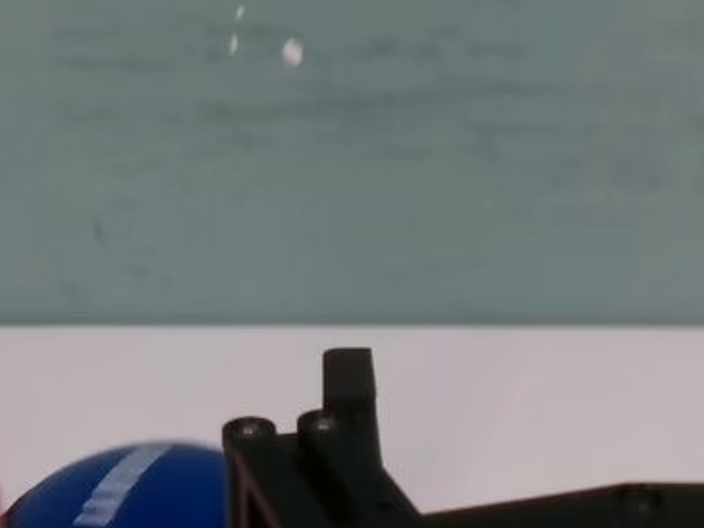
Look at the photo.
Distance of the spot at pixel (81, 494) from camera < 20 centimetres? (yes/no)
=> no
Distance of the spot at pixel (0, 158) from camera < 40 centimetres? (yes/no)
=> no
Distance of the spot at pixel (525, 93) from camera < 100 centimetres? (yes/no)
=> yes
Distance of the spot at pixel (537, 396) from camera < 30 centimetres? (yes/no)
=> no
